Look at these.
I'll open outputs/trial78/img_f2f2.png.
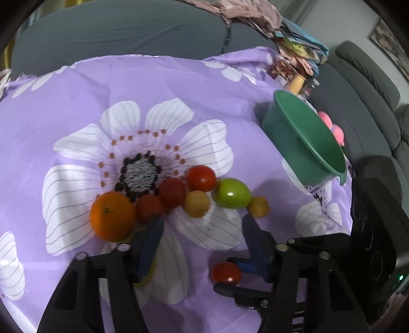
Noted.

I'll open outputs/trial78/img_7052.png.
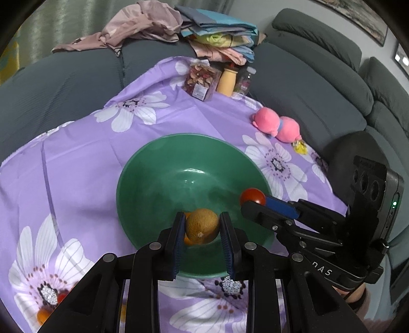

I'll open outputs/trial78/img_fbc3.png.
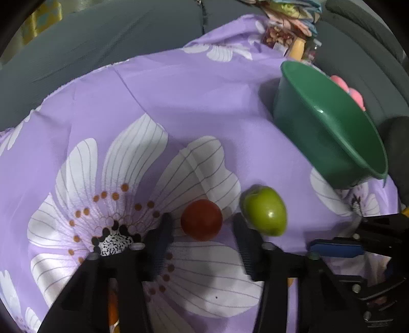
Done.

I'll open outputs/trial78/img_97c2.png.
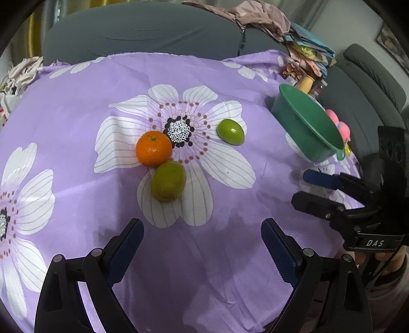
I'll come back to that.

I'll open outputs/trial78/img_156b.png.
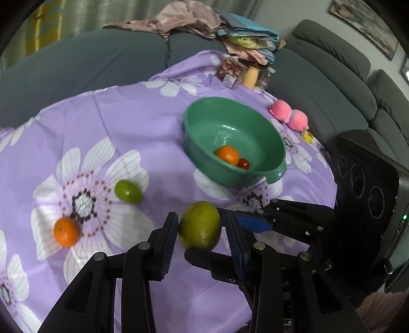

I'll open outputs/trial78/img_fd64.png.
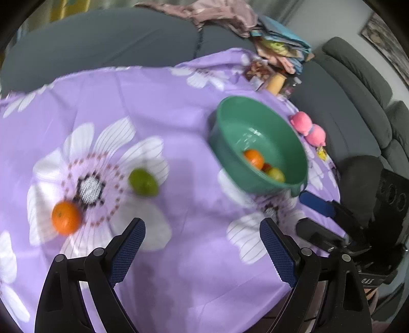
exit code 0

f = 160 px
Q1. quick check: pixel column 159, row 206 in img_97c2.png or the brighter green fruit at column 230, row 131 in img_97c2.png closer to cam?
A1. pixel column 159, row 206 in img_97c2.png

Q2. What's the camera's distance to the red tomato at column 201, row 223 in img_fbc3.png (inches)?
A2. 4.1

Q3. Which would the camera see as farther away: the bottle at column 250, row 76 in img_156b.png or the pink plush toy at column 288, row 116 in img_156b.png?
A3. bottle

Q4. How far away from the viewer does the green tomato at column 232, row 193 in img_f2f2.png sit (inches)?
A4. 6.2

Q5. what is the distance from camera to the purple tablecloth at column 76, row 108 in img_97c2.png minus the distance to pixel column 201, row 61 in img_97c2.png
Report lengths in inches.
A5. -8.4

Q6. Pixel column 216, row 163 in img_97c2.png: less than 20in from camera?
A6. Yes

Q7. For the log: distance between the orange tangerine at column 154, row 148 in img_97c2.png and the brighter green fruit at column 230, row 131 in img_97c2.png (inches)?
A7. 4.5

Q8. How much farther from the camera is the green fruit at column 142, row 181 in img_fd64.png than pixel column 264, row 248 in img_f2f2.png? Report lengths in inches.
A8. 4.5

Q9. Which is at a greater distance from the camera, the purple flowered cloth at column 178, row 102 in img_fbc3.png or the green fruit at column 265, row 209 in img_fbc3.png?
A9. purple flowered cloth

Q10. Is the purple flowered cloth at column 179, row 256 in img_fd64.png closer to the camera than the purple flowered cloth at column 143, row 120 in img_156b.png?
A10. Yes

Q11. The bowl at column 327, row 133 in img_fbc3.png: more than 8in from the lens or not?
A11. No

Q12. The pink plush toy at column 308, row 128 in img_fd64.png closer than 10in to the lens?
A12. No

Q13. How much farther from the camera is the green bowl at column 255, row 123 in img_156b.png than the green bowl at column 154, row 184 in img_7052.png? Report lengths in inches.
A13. 3.8

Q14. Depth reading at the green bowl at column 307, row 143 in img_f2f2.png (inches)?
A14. 6.8

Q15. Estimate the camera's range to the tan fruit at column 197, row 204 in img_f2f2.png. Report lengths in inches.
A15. 5.7

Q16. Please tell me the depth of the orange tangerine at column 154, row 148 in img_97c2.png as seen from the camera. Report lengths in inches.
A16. 6.2

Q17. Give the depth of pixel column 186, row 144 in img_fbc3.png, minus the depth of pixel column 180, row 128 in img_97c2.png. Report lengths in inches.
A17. -3.4

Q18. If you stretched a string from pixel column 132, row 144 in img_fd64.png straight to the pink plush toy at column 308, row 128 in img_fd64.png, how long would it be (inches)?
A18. 23.7

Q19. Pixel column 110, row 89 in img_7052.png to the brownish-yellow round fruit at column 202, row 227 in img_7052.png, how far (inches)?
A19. 19.1

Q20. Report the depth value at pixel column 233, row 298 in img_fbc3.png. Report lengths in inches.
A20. 3.9

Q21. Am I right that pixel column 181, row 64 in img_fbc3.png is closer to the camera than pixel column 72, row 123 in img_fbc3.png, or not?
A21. No

